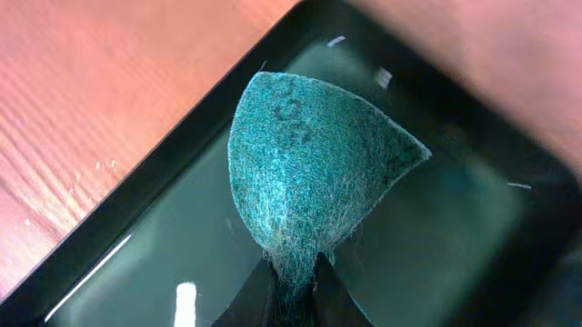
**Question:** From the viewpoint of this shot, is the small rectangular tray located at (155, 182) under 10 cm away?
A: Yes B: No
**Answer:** B: No

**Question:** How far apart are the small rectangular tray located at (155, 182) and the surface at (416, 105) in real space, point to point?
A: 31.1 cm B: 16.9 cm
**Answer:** B: 16.9 cm

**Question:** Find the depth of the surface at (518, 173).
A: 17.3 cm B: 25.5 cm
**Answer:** A: 17.3 cm

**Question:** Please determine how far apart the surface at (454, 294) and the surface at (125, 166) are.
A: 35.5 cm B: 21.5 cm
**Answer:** B: 21.5 cm

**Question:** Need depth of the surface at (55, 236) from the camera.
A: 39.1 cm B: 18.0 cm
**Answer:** B: 18.0 cm

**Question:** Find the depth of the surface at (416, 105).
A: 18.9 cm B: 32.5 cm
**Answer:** A: 18.9 cm

